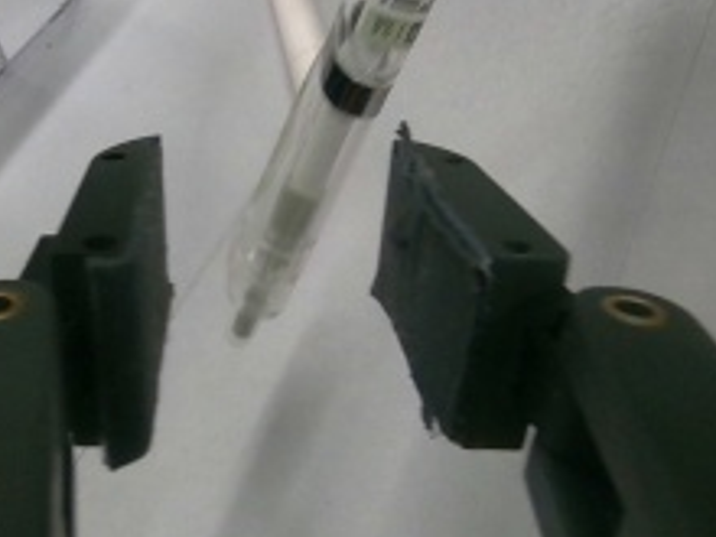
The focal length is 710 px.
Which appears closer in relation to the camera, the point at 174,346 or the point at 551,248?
the point at 551,248

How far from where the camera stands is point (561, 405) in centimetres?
8.3

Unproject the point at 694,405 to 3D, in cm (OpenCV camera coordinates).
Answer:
(3.0, 1.2, 7.1)

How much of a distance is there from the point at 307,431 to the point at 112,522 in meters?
0.047

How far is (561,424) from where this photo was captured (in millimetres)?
83

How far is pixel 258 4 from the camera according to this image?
8.98 inches

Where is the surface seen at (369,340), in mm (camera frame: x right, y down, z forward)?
(2, 17, 172)

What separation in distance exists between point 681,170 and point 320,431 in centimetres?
12.1

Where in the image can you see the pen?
(346, 86)

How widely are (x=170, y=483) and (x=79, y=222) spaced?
0.084 m

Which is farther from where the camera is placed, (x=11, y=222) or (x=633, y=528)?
(x=11, y=222)

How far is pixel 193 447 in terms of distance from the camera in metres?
0.155

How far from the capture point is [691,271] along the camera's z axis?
19.0cm

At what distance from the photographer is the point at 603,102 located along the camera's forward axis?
0.708ft

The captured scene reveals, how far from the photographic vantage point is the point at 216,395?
0.162 meters

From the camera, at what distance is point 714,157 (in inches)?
8.21

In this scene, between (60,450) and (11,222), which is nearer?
(60,450)

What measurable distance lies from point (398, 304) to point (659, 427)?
0.052 m
